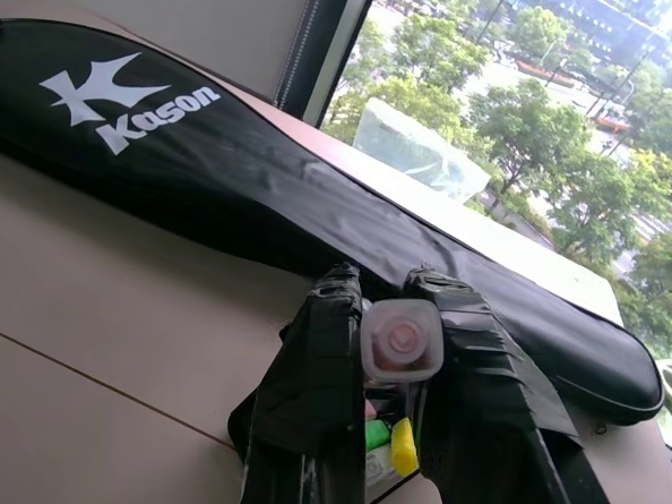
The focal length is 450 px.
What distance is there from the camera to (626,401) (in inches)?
13.42

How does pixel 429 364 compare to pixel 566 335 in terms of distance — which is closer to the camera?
pixel 429 364

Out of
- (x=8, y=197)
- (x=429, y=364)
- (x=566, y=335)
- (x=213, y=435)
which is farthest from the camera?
(x=566, y=335)

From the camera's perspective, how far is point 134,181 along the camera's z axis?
30.1cm

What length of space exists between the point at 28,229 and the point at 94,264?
0.048 metres

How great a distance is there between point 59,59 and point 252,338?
0.274m

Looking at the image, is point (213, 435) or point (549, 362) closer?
point (213, 435)

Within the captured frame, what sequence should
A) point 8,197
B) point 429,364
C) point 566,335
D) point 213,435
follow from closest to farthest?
1. point 429,364
2. point 213,435
3. point 8,197
4. point 566,335

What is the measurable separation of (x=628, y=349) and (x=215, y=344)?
13.76 inches

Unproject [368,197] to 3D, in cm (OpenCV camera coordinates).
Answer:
(2.9, -4.9, 40.4)

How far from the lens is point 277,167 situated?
1.195ft

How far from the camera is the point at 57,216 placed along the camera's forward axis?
0.291 m

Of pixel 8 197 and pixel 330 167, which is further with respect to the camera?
pixel 330 167

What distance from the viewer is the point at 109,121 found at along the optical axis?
0.317 meters

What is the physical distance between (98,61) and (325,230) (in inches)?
9.44

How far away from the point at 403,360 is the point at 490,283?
1.077ft

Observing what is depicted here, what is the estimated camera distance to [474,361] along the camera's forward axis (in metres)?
0.064

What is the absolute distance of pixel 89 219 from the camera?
0.300m

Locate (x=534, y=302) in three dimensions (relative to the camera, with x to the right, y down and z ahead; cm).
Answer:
(17.0, 4.4, 38.2)

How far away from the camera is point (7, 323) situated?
0.760 ft

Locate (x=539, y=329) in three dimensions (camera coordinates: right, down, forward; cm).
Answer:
(16.0, 6.1, 35.1)

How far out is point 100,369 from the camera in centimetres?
23.2

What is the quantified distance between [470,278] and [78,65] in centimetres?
36.0
